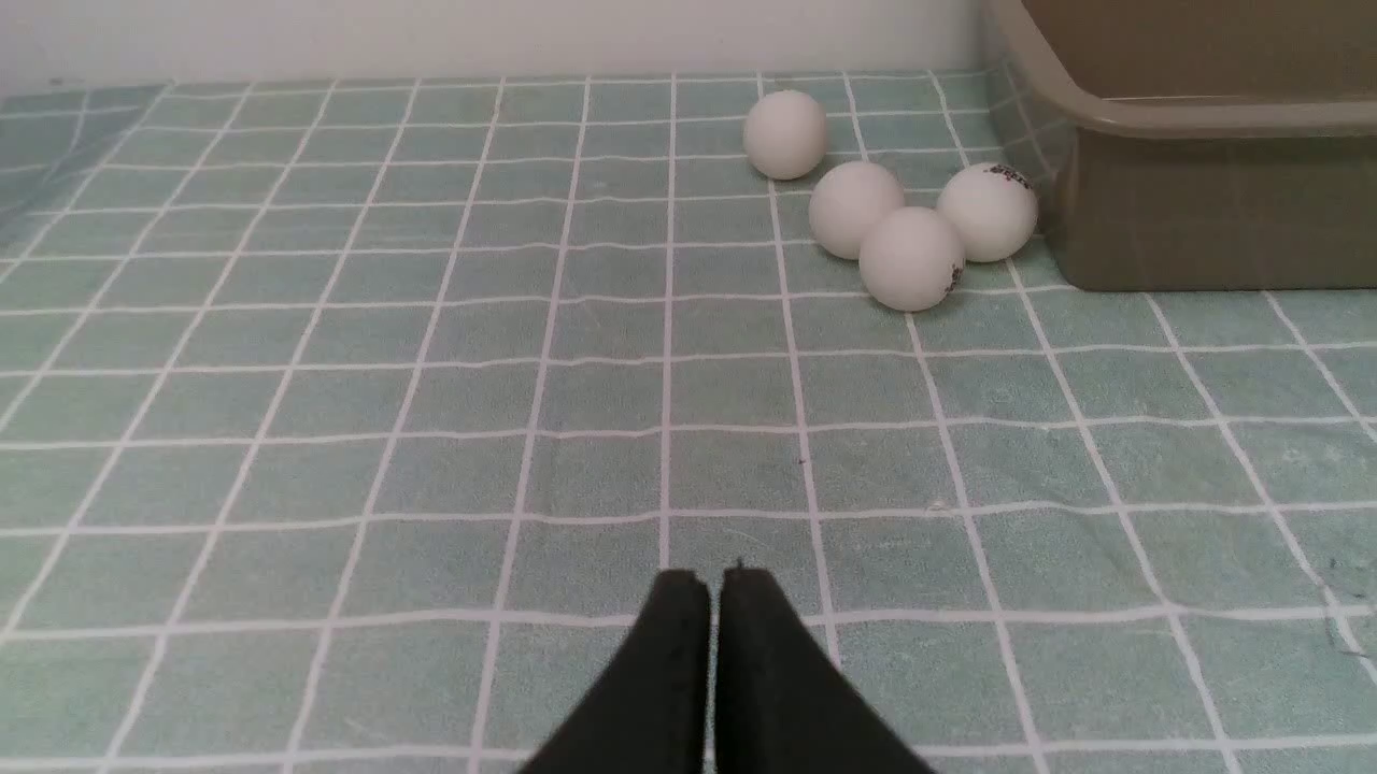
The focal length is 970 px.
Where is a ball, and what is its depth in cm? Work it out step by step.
Position in the image: (857, 191)
Opposite edges: (818, 241), (883, 168)
Size in the image = √((883 - 818)² + (241 - 168)²) = 98 px
Physical size ≈ 3.9 cm
Distance from the camera = focal length × physical size / size in the image = 970 × 3.9 / 98 = 38.6 cm
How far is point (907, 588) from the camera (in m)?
0.285
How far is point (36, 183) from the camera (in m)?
0.459
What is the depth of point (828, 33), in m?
0.539
